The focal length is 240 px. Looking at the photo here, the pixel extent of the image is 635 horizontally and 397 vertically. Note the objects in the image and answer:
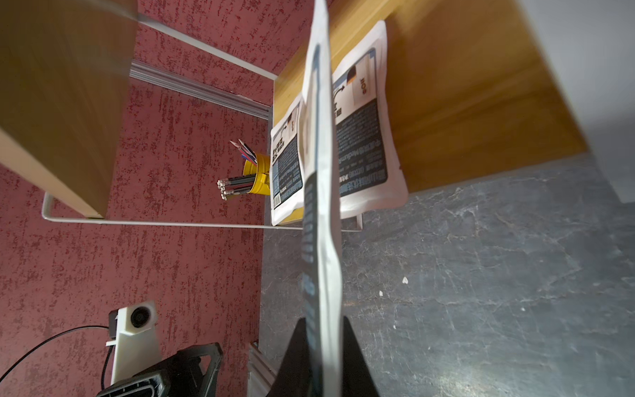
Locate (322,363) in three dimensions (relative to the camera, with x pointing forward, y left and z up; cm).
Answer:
(6.3, -0.1, -4.0)

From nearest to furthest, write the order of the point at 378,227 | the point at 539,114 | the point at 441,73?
1. the point at 539,114
2. the point at 441,73
3. the point at 378,227

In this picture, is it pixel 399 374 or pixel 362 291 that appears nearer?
pixel 399 374

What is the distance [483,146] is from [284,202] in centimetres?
18.9

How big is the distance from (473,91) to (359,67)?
84mm

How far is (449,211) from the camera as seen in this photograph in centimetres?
28.3

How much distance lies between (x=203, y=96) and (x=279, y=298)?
2.015 ft

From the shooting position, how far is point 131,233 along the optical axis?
61.9 centimetres

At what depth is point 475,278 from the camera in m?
0.254

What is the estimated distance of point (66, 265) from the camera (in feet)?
1.793

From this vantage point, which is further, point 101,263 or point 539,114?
point 101,263

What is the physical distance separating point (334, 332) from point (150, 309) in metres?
0.329

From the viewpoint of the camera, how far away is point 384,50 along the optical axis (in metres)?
0.155

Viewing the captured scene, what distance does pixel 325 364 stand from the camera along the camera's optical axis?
6.2 centimetres

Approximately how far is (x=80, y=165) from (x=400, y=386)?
0.391m

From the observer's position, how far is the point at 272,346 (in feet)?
2.047

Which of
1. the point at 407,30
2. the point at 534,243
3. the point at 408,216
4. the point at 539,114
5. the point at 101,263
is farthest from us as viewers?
the point at 101,263

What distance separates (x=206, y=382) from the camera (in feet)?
0.907

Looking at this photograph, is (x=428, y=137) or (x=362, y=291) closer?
(x=428, y=137)

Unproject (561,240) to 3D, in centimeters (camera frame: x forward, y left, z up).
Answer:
(20.3, -21.1, -3.4)

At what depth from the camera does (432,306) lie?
289mm

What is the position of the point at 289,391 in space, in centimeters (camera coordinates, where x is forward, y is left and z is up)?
(6.2, 0.7, -4.6)

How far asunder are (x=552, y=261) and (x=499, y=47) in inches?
7.70
